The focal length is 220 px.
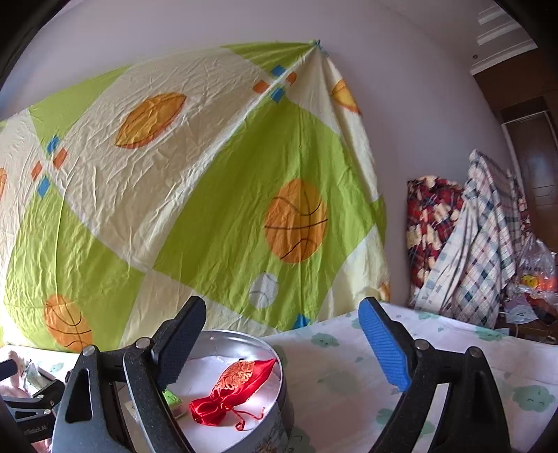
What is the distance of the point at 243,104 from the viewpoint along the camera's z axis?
38.3cm

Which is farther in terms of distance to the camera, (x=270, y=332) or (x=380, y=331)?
(x=270, y=332)

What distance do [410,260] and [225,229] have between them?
0.497 m

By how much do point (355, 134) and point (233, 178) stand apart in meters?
0.312

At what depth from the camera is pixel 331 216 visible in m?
0.446

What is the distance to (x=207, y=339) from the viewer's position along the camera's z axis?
0.316 m

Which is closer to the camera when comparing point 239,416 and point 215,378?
point 239,416

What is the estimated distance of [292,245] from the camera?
0.422 m

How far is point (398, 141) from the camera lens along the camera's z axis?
1.781ft

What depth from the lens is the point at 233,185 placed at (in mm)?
391

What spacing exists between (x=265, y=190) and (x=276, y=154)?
8.2 cm

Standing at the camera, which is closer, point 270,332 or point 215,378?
point 215,378

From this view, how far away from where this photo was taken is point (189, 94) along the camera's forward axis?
34.0 centimetres

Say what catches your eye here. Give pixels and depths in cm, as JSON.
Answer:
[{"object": "red pouch", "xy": [237, 383], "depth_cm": 20.2}]

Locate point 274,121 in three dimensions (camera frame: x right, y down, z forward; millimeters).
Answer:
(-15, -255, 409)

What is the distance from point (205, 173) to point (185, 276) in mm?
193

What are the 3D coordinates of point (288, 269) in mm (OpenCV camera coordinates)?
(14, 58, 422)

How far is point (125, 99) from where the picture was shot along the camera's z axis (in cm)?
29.0
